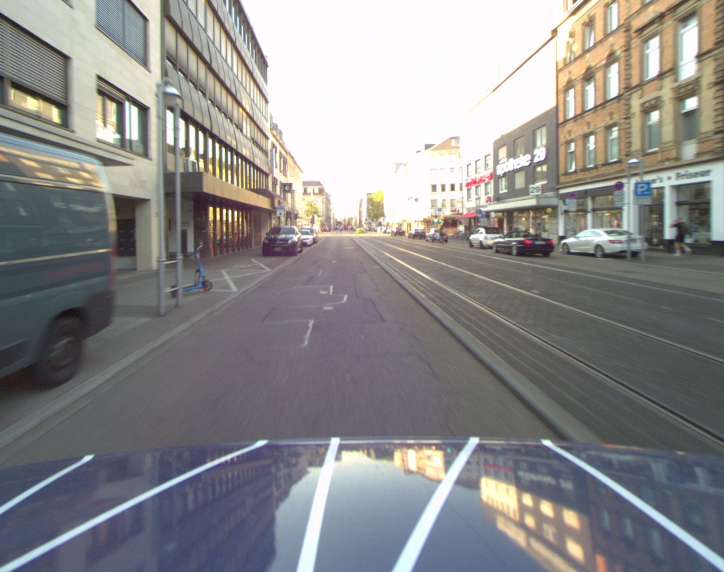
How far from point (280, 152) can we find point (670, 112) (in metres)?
34.2

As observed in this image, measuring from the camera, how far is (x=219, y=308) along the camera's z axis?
28.8 ft

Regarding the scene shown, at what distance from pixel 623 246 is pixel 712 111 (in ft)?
22.3

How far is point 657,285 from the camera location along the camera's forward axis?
11526mm

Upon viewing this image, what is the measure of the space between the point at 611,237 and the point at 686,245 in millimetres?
2926

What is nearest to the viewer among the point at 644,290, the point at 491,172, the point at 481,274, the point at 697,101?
the point at 644,290

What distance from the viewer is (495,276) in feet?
41.6

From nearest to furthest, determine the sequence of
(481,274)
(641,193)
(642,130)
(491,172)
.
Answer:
(481,274)
(641,193)
(642,130)
(491,172)

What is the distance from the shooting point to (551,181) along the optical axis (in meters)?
32.1

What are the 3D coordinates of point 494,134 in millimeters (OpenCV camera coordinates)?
(13862, -16178, 42825)

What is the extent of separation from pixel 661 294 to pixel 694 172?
14094mm

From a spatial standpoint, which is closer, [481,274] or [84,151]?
[84,151]

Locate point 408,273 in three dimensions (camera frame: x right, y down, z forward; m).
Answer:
(1.48, -0.50, 13.85)

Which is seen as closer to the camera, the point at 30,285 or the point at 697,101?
the point at 30,285

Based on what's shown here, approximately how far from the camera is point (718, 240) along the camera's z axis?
60.8 ft

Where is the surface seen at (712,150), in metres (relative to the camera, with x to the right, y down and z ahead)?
(15.12, -5.98, 18.24)

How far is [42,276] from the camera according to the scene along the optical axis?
3686 millimetres

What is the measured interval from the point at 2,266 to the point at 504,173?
43004 mm

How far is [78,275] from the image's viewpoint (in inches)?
166

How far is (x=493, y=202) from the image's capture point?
4288cm

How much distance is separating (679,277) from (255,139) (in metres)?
27.6

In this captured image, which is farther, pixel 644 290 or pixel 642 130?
pixel 642 130

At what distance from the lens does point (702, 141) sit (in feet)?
61.1
